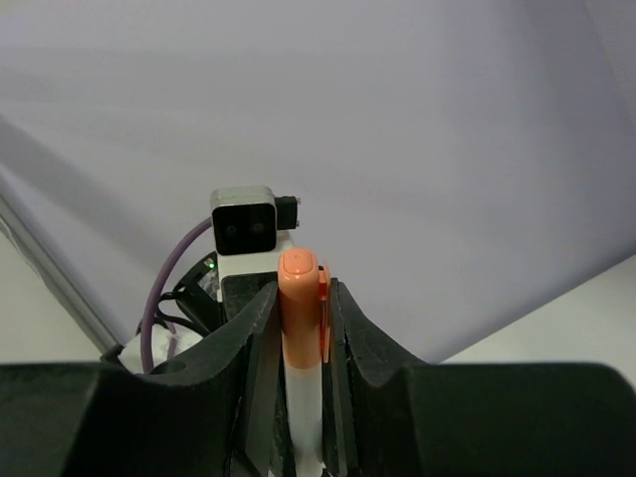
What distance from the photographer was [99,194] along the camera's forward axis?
0.709 meters

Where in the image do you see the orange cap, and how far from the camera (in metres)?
(298,298), 0.135 metres

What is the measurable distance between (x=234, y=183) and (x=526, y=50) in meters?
0.544

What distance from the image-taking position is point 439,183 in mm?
715

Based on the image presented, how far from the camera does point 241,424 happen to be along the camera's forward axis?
0.260 ft

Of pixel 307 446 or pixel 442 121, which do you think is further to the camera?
pixel 442 121

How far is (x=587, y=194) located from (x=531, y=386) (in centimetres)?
85.0

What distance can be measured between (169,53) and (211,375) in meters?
0.702

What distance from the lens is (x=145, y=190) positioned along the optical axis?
707 mm

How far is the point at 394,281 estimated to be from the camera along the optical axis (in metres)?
0.767

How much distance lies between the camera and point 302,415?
163 mm

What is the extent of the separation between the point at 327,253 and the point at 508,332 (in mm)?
363

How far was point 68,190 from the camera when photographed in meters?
0.708

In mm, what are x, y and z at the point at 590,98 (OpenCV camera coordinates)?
(472, -242, 679)

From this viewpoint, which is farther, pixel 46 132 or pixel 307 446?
pixel 46 132

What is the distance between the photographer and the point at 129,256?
2.438ft

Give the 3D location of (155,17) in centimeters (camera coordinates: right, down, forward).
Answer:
(-26.1, -35.4, 63.3)
